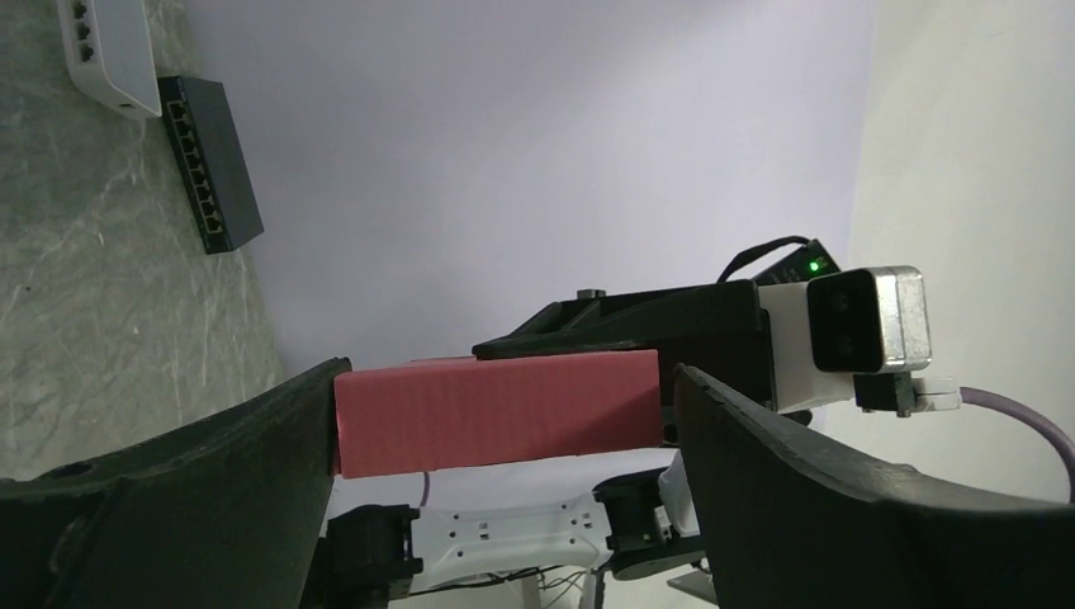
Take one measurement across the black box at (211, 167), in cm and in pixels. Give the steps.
Physical size ≈ 15.8 cm
Endpoints: (185, 76), (235, 249)
Size in pixels = sqrt((235 - 185)^2 + (249 - 76)^2) = 180 px
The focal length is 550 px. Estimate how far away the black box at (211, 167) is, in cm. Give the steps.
Depth = focal length * physical size / size in pixels = 550 * 15.8 / 180 = 48.3 cm
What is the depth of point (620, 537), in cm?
53.2
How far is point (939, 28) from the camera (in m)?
0.838
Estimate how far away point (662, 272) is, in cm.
81.4
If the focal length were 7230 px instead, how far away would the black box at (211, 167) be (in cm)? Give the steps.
Depth = focal length * physical size / size in pixels = 7230 * 15.8 / 180 = 634.6 cm
